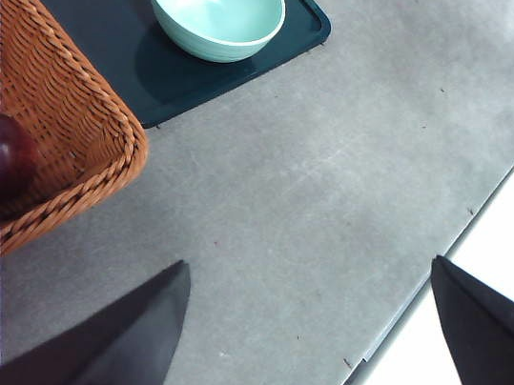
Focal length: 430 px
Q1. how far is the wicker basket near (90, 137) off the gripper centerline, left or right?
A1. 15.8 cm left

Q2. Given the gripper's current pointing direction, how far ahead of the fingertips is the wicker basket?
A2. approx. 19.0 cm

